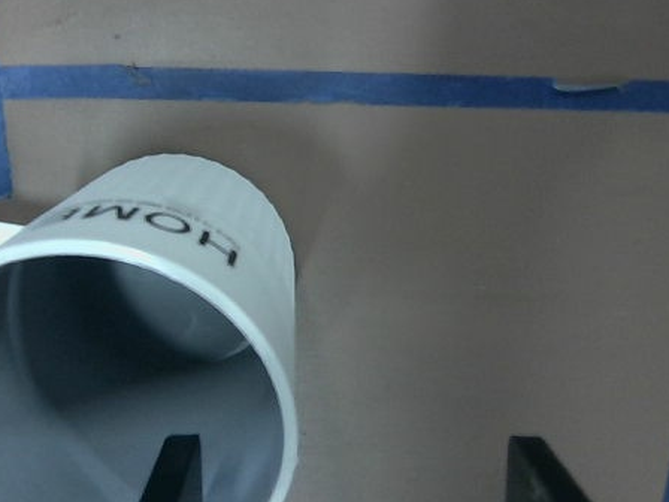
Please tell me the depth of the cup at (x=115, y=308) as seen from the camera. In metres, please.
0.230 m
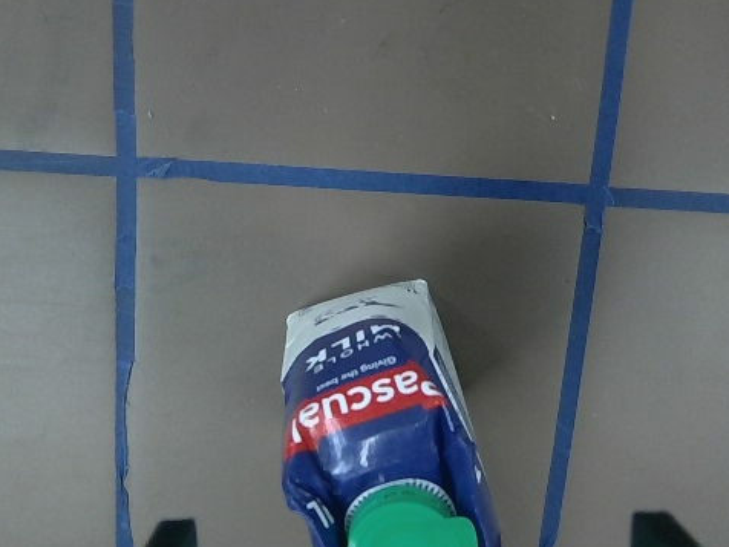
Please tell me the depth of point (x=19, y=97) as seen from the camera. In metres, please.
0.344 m
